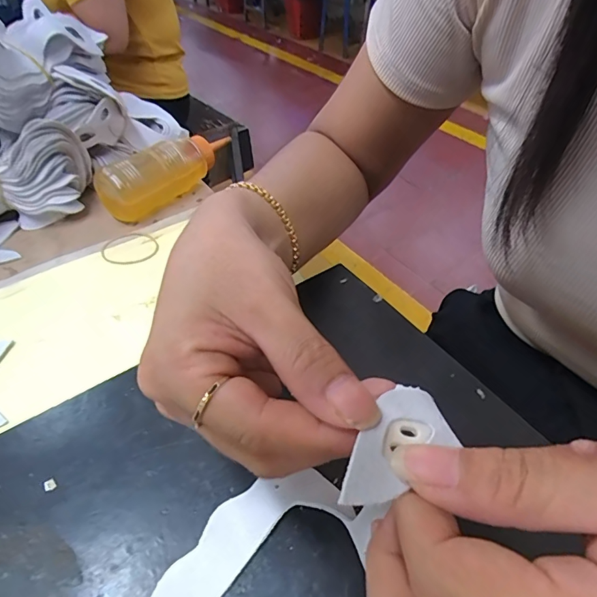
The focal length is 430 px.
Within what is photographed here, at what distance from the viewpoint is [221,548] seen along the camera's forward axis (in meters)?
0.187

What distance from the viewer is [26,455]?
0.222 m

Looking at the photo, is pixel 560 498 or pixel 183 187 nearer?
pixel 560 498

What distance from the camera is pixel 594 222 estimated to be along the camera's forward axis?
0.207 m

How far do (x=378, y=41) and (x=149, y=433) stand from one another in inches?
10.70

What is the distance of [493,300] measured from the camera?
0.394 metres

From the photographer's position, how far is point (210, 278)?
0.523 feet

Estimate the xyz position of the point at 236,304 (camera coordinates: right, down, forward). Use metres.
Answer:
(-0.022, 0.002, 0.154)

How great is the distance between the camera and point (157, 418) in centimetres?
23.4

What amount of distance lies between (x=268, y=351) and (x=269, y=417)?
0.075ft

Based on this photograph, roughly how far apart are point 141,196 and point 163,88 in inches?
29.79

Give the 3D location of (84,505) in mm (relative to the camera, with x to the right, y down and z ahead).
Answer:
(-102, 98, 206)

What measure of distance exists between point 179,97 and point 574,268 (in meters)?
1.049

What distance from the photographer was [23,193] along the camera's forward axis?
1.228 ft

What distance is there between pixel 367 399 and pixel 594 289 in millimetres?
163

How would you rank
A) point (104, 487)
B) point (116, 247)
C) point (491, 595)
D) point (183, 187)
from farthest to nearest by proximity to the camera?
1. point (183, 187)
2. point (116, 247)
3. point (104, 487)
4. point (491, 595)

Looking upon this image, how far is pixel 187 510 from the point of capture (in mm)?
203

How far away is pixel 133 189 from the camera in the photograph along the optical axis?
1.260ft

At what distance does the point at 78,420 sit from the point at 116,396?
22mm

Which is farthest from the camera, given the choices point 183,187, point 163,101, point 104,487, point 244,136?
point 244,136

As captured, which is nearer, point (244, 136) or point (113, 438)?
point (113, 438)

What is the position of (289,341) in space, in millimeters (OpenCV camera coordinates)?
(-3, 14, 144)

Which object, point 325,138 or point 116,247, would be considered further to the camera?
point 116,247
